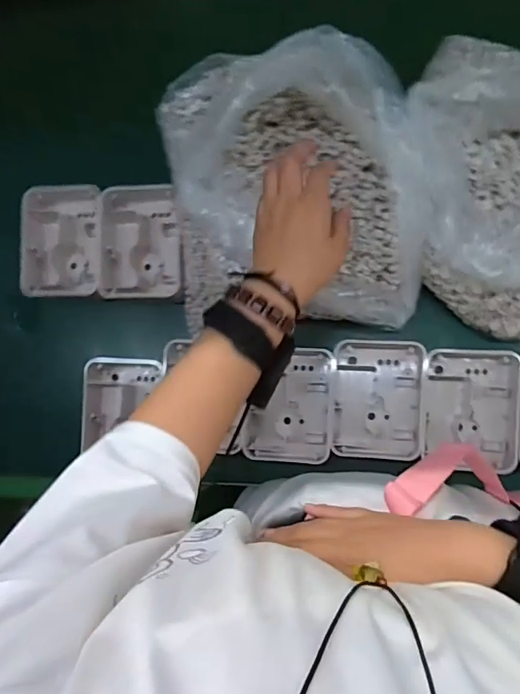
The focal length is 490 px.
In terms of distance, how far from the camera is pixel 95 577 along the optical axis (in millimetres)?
225

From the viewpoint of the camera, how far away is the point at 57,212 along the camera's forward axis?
0.65m

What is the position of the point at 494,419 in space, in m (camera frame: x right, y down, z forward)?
(0.263, 0.085, 0.524)

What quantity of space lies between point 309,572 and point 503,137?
0.52 meters

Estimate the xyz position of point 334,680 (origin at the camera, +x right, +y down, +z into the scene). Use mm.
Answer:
(28, 124, 164)

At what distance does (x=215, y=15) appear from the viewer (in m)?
0.98

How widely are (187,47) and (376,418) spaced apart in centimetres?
82.2

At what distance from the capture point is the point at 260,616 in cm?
18.1

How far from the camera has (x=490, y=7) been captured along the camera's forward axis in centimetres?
85.1

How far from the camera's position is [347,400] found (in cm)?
56.6

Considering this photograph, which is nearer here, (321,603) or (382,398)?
(321,603)

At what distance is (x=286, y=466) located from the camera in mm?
553

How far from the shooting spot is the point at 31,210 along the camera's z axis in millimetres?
642

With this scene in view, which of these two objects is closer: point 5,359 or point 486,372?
point 486,372

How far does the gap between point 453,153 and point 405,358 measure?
21.0 cm

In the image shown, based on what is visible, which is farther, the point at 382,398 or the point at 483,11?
the point at 483,11

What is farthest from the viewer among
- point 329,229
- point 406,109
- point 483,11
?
point 483,11

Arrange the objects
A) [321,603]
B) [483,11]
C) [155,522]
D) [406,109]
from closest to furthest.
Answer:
[321,603]
[155,522]
[406,109]
[483,11]

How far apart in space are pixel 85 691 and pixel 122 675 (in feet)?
0.04

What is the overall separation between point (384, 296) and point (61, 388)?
700 mm

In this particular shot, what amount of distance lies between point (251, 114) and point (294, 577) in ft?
1.59

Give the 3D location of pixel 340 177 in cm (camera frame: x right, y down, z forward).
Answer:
(8.9, -17.4, 54.9)

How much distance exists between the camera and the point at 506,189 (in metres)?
0.53
